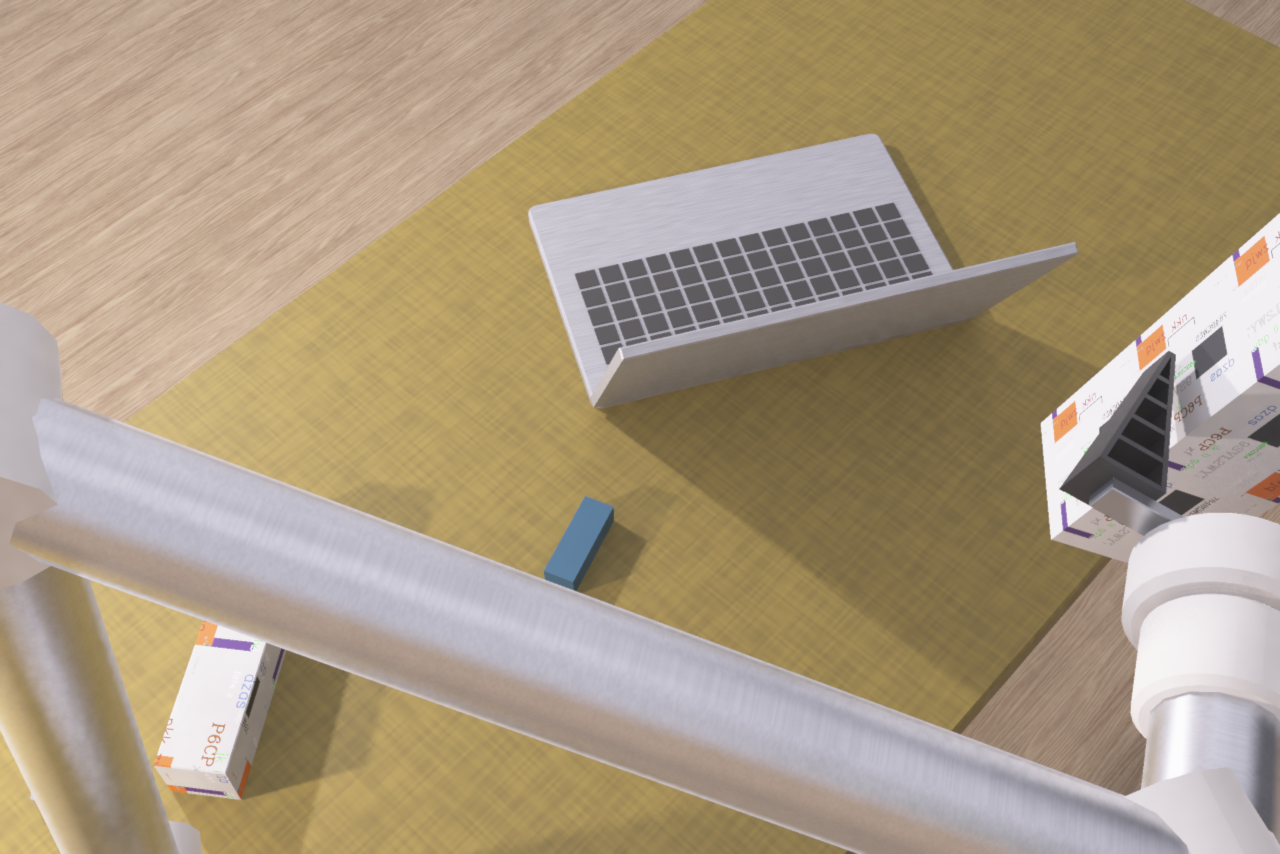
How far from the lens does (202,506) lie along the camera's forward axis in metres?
0.443

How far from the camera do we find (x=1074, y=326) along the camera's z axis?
1121 millimetres

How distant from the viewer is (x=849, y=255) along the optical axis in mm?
1148

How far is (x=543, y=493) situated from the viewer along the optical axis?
40.84 inches

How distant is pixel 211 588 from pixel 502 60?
1959 millimetres

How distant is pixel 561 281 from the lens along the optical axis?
1.136m

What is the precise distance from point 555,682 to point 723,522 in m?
0.573

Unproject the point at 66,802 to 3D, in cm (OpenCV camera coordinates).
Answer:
(-23.4, 15.3, 60.4)

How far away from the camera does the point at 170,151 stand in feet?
7.184

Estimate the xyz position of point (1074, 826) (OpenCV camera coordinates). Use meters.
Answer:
(0.141, 0.130, 0.482)

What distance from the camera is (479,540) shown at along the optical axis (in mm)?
1015

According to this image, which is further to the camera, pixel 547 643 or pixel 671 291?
pixel 671 291

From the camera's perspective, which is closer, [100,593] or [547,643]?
[547,643]

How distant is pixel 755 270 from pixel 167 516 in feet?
2.469

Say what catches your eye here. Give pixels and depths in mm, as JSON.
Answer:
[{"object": "block", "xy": [580, 544], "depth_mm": 992}]

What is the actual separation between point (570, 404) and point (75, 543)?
2.155 ft

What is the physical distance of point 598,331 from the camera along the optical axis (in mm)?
1106

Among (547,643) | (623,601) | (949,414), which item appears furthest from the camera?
(949,414)
